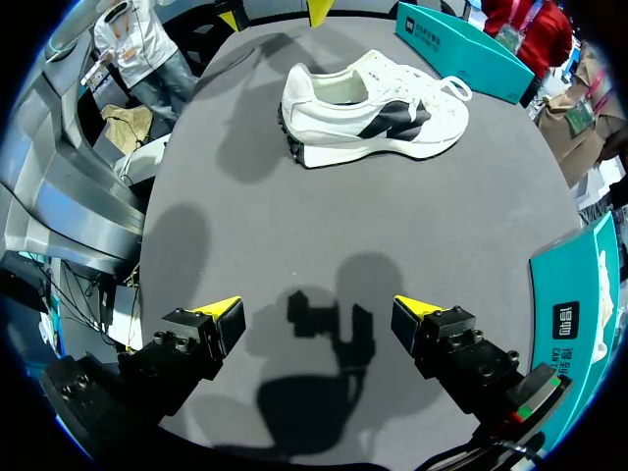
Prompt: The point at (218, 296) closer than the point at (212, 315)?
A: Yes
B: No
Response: B

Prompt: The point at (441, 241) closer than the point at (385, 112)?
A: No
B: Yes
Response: A

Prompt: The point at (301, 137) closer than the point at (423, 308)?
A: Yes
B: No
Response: B

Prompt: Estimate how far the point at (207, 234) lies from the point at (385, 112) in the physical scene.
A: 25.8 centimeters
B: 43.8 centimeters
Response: A

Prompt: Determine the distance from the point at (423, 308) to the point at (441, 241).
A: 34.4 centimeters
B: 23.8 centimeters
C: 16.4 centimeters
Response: C

